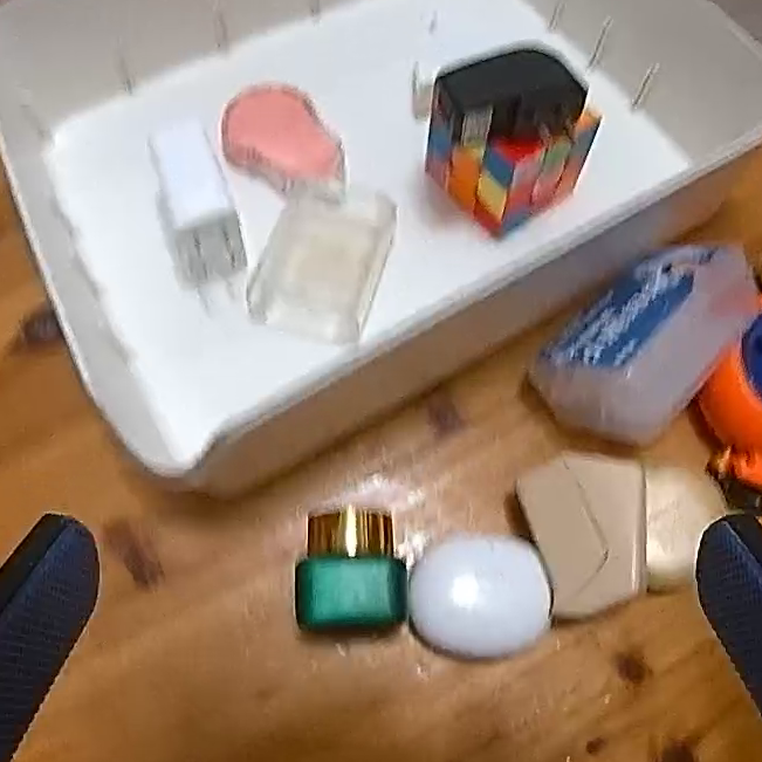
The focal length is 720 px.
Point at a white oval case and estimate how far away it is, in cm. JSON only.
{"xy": [480, 596], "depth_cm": 23.5}
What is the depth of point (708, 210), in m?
0.316
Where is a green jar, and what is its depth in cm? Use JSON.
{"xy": [349, 576], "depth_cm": 22.3}
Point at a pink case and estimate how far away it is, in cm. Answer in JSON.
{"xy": [279, 125], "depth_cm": 33.4}
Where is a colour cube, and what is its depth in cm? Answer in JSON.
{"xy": [510, 153], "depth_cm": 28.3}
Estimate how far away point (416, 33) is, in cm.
39.1
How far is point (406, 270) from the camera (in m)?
0.318
